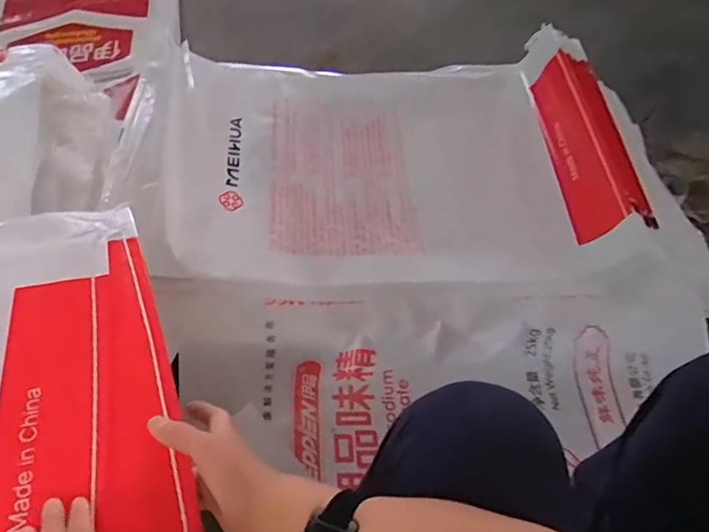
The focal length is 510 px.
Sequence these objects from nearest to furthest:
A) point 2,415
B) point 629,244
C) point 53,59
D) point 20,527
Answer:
point 20,527 → point 2,415 → point 53,59 → point 629,244

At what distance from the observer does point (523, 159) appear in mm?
1061

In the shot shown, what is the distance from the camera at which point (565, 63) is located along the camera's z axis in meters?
1.06

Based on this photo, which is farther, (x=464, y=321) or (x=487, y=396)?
(x=464, y=321)

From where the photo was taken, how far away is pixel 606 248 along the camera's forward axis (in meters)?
0.90

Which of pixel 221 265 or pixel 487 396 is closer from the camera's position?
pixel 487 396

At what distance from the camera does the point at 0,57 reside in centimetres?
77.1

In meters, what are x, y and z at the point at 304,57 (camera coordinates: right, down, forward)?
(-0.165, -0.678, 1.656)

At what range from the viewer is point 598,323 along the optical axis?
1.00m

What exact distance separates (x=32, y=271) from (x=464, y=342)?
26.88 inches

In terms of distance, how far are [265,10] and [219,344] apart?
4.292 ft

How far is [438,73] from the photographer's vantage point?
1187 millimetres

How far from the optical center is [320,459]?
0.85m

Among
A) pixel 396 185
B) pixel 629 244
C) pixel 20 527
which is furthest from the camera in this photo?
pixel 396 185

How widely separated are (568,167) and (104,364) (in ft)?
2.87

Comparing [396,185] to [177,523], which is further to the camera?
[396,185]

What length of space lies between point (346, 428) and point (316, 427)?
0.05 meters

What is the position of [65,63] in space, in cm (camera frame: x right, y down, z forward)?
(-47.0, -32.9, 78.5)

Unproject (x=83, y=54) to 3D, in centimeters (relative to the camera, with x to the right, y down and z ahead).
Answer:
(-74.7, -58.3, 133.4)

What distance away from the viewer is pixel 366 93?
1135 millimetres

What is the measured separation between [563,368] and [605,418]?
0.338ft

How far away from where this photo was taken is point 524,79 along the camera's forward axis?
1111 millimetres

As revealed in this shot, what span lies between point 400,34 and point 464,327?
39.77 inches
